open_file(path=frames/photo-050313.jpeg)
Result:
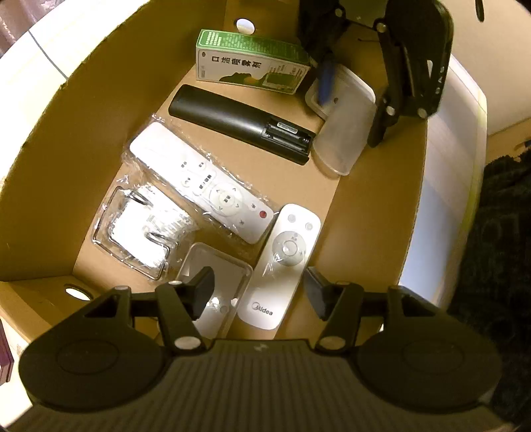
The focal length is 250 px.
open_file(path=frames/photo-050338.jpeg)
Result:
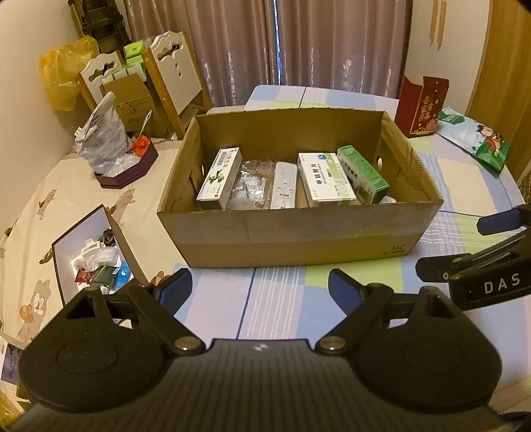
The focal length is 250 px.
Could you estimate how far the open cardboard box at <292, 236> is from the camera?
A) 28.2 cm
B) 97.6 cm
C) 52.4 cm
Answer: A
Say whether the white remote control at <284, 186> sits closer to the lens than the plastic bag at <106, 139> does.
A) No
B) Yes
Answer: B
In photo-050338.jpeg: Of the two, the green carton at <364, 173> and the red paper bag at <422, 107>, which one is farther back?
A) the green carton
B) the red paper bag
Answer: B
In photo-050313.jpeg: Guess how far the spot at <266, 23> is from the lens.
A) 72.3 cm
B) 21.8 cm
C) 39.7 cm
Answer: B
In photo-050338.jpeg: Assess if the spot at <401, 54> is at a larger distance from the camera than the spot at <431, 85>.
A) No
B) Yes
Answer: B
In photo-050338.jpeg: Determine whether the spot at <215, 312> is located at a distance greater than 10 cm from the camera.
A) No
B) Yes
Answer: B
